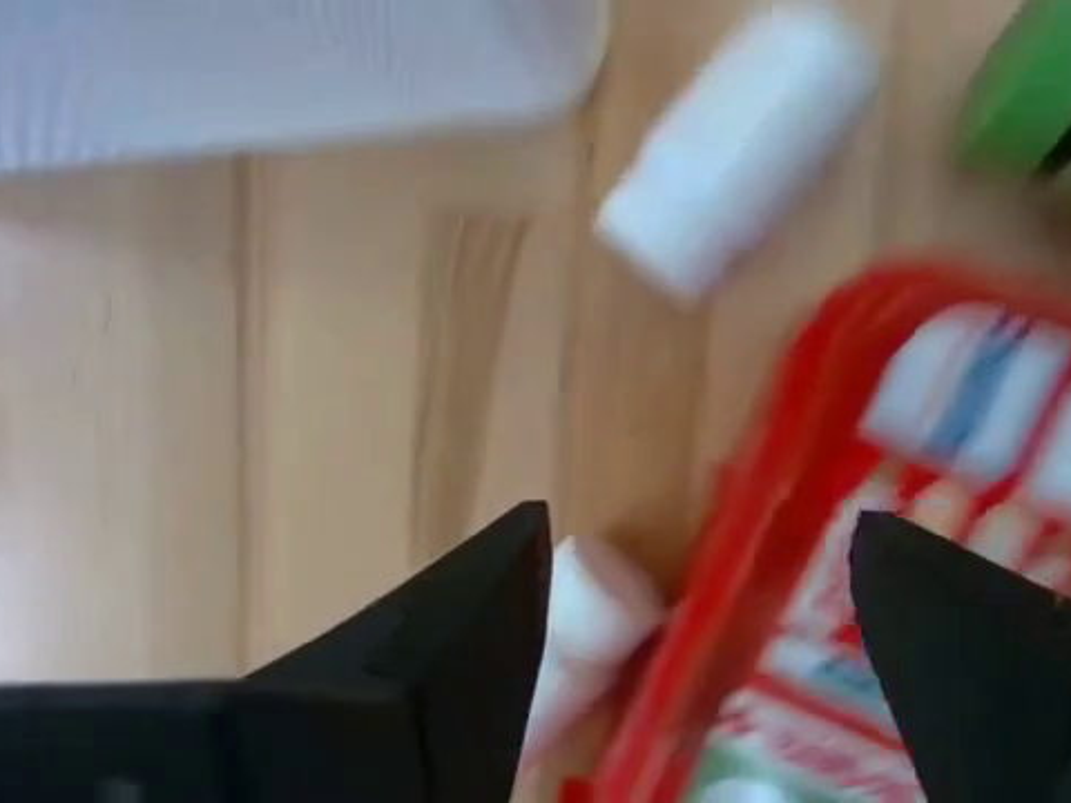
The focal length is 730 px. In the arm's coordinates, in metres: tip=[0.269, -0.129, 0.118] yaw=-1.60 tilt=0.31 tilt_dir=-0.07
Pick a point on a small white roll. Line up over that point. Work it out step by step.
Small white roll: at (592, 614)
Where the gripper would land: (665, 455)
Error right in the image ≈ -0.022 m
Error up in the image ≈ -0.043 m
Image right, in the arm's axes = (cos(yaw), sin(yaw)) = (cos(-1.60), sin(-1.60)) = (-0.029, -1.000)
Image up, in the arm's axes = (-sin(yaw), cos(yaw)) = (1.000, -0.029)
Move = error right · image right + error up · image up = -0.022 · (-0.029, -1.000) + (-0.043) · (1.000, -0.029) = (-0.042, 0.023) m
Target = tip + move = (0.269, -0.129) + (-0.042, 0.023) = (0.227, -0.106) m
Length of the move = √((-0.042)² + 0.023²) = 0.048 m
Lined up before moving (within 0.02 m)? 0.048 ≥ 0.02, so no
